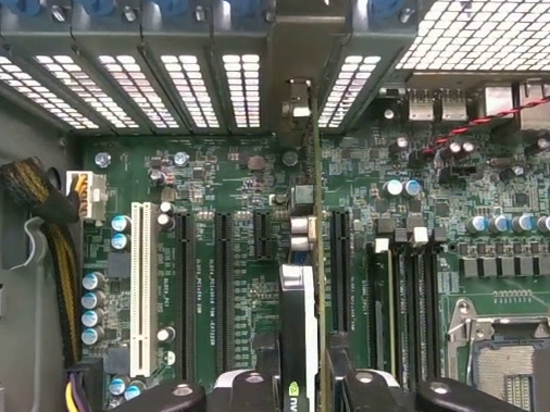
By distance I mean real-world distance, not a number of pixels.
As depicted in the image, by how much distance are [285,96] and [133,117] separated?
0.256 feet

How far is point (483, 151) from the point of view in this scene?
0.236 meters

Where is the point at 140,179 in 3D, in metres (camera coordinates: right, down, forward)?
(-0.071, -0.014, 0.230)

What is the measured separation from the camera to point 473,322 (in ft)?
0.739

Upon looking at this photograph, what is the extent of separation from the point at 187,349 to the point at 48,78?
0.462 ft

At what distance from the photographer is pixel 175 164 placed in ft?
0.759

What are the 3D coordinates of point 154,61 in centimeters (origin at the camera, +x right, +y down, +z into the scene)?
(-4.0, -4.8, 14.4)

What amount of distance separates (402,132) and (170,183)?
129 millimetres

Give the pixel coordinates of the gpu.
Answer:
(300, 372)

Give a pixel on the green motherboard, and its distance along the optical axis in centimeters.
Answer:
(483,183), 23.5 centimeters

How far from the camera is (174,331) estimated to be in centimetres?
22.0

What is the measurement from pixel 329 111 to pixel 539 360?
17.5 centimetres

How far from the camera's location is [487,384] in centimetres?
22.2

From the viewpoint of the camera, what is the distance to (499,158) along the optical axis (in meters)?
0.236

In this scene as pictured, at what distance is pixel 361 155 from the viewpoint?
0.235m

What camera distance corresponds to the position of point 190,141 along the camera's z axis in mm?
233

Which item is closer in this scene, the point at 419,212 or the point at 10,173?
the point at 10,173

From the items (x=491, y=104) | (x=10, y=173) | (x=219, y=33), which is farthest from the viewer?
(x=491, y=104)

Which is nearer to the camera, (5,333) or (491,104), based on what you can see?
(5,333)

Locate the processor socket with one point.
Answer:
[520,367]
